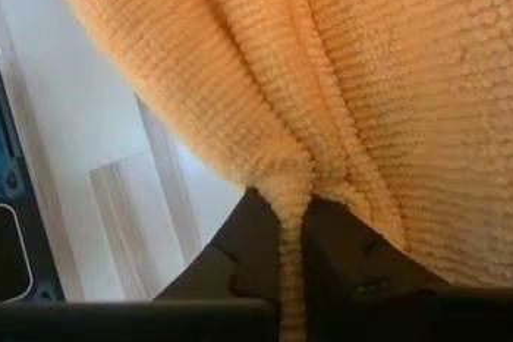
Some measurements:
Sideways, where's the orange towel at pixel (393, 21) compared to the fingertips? 0.8 in to the right.
